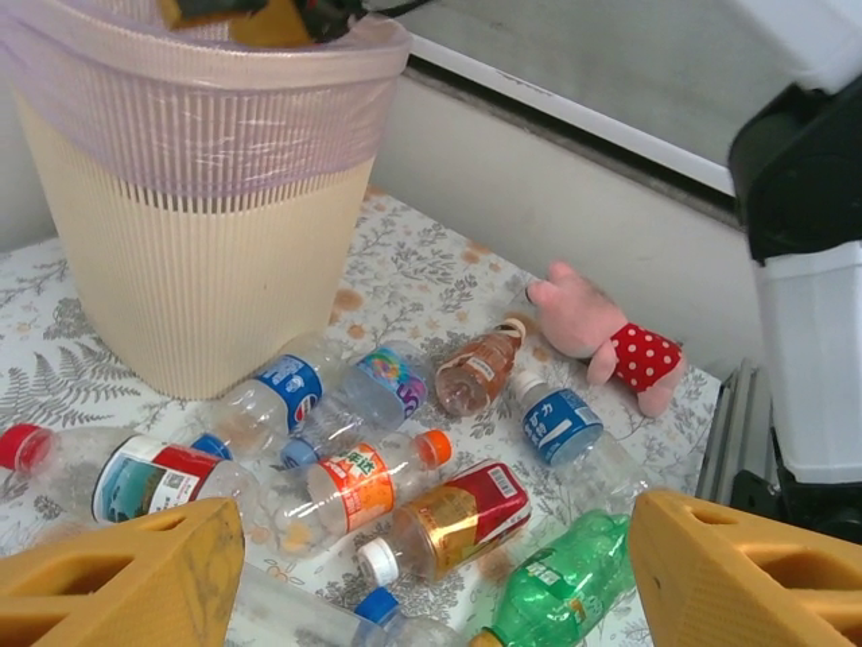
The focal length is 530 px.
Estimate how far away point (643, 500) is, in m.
0.09
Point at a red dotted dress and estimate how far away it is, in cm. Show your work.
Position in the image: (648, 356)
Edge pixels: (618, 331), (662, 375)
Size in the image = √((662 - 618)² + (375 - 331)²) = 62 px
True size ≈ 6.6 cm
Distance = focal length × true size / size in the image = 530 × 6.6 / 62 = 56.4 cm
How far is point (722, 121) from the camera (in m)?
0.66
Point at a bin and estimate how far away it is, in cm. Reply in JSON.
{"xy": [205, 161], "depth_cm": 31.0}
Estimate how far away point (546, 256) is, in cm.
90.1
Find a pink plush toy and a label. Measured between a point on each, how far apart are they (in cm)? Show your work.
Pink plush toy: at (582, 322), depth ≈ 59.8 cm
Label: at (288, 376), depth ≈ 44.1 cm
Offset in the image plane ≈ 29.4 cm
Depth offset = 59.8 - 44.1 = 15.7 cm
Distance = √(offset in the image plane² + depth offset²) = √(29.4² + 15.7²) = 33.3 cm
